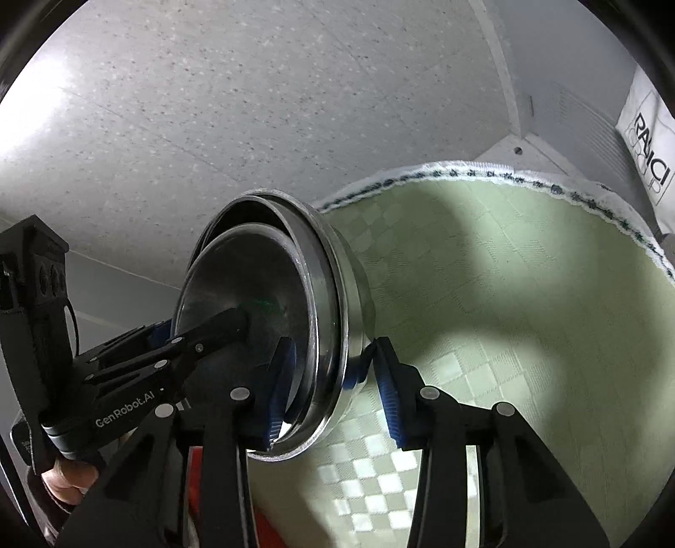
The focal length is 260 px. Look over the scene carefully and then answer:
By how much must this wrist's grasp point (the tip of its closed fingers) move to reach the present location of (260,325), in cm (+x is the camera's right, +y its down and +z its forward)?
(-4.9, -0.6, 4.2)

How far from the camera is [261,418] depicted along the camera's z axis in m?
0.071

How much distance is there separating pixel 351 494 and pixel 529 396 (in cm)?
12.5

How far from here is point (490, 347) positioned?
11.5cm

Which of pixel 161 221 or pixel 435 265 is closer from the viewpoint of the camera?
pixel 435 265

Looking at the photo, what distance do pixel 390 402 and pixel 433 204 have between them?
12.1 cm

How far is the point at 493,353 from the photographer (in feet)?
0.371

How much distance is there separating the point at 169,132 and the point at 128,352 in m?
0.822

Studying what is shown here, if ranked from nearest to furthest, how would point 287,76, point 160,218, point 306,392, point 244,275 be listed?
1. point 306,392
2. point 244,275
3. point 287,76
4. point 160,218

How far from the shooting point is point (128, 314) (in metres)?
0.944

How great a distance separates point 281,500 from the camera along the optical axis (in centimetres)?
15.8

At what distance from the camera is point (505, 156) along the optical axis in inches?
41.08

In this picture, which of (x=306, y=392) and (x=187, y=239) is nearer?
(x=306, y=392)

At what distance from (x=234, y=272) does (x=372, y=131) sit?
936 millimetres

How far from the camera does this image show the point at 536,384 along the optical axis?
0.309 ft

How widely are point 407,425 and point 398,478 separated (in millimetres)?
90

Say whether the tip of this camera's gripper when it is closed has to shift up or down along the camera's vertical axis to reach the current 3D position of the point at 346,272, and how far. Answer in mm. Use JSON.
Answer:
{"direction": "up", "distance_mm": 40}

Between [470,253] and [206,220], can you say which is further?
[206,220]

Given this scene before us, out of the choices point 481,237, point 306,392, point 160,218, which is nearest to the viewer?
point 306,392

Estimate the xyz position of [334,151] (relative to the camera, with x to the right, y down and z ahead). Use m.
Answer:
(0.010, -0.489, 0.915)

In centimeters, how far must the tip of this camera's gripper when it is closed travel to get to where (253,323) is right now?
7.0

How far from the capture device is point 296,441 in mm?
110

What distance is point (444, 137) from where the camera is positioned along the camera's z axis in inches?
38.52

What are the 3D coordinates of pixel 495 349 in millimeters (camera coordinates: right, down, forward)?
(84, 35, 113)

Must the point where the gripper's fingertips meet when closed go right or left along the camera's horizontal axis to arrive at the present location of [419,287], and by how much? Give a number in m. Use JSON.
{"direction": "right", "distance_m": 0.050}

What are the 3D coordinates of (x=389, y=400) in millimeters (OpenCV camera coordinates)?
(20, 43, 86)

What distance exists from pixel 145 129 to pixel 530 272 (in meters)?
0.970
